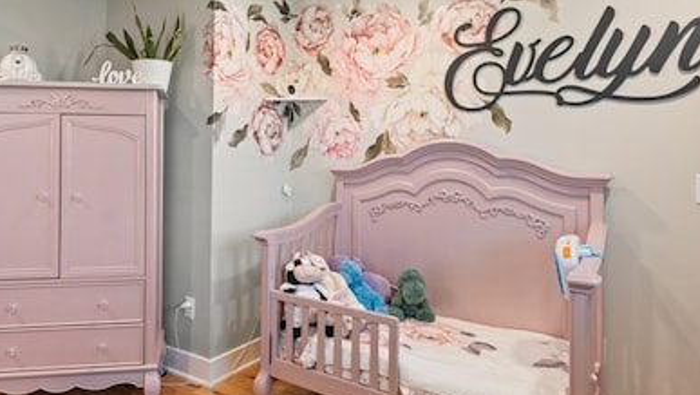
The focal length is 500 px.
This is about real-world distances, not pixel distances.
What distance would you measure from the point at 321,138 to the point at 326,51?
54 centimetres

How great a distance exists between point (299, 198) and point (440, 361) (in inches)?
55.4

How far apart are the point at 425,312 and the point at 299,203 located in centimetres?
105

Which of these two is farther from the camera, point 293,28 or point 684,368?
point 293,28

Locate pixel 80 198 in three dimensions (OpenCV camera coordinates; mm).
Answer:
(-1270, 5, 2196)

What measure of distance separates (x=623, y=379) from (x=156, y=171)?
2.30m

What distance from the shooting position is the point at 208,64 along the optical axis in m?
2.57

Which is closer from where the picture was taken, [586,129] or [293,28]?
[586,129]

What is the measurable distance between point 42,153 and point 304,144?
4.95 feet

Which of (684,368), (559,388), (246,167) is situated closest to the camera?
(559,388)

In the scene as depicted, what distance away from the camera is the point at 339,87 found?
299cm

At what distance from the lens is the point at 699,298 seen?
89.8 inches

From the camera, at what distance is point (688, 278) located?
90.3 inches

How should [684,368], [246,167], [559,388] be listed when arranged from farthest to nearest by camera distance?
[246,167] → [684,368] → [559,388]

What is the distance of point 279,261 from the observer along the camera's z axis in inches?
96.1

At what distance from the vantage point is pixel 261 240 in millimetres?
2336

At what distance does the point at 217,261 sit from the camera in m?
2.68

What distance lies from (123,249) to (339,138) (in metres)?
1.38

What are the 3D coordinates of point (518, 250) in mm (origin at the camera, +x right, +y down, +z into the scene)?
(766, 237, 2507)

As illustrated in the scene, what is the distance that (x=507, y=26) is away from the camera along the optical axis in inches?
98.8

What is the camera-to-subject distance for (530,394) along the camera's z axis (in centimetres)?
190

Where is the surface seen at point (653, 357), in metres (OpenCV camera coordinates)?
(1.25, 0.66, 2.38)

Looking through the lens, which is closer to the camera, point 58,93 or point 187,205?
point 58,93
